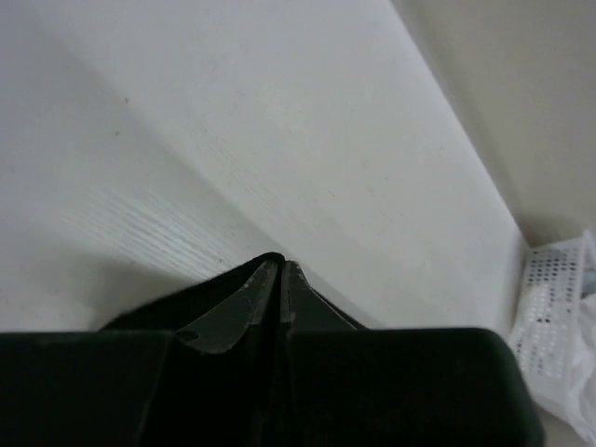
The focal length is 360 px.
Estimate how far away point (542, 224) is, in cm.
73.1
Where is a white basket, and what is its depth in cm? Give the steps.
Position in the image: (541, 342)
Edges: (534, 397), (564, 241)
Apparent size = sqrt((564 - 534)^2 + (397 - 241)^2) = 159 px
True size ≈ 29.9 cm
Depth = focal length * true size / apparent size = 360 * 29.9 / 159 = 67.7 cm
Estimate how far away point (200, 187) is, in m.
0.28
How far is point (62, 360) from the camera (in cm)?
3.2
